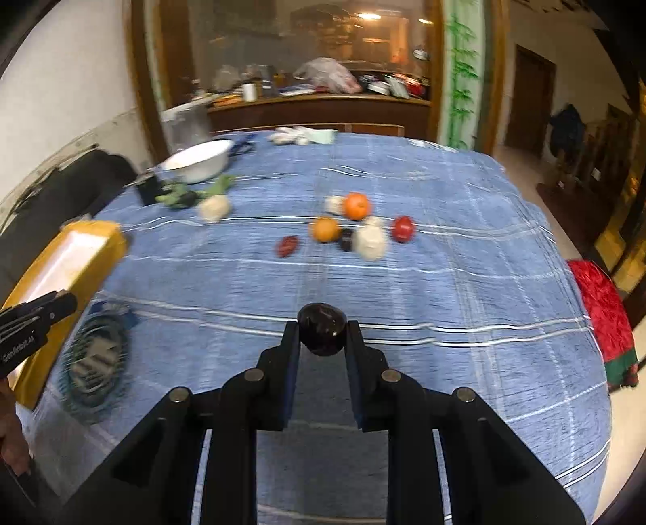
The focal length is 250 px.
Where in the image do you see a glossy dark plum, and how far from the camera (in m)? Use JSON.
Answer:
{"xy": [322, 329], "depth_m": 0.108}

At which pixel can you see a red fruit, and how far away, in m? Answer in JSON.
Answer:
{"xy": [403, 228], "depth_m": 0.264}

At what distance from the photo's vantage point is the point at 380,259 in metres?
0.261

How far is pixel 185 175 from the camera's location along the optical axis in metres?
0.398

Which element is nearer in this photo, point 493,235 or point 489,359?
point 489,359

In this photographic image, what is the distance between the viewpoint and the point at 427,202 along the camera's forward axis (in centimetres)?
33.9

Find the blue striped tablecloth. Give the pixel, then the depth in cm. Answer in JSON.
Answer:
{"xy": [444, 283], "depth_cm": 23.0}

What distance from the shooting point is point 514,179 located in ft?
6.865

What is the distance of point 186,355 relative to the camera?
18.7 cm

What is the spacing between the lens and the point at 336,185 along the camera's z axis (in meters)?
0.379

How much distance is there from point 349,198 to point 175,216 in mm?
276

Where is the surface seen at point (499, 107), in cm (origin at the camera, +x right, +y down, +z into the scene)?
(68.0, -60.3, 60.6)

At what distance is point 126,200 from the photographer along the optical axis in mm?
428

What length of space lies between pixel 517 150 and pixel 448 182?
14.645 feet

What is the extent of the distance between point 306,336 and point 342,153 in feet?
1.470

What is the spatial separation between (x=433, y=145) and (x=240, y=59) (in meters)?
1.004

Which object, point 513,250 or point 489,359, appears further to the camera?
point 513,250

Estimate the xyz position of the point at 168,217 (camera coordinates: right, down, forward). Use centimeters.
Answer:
(-24.8, -8.1, 35.0)

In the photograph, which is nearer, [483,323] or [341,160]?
[483,323]

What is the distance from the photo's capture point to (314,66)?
733 mm
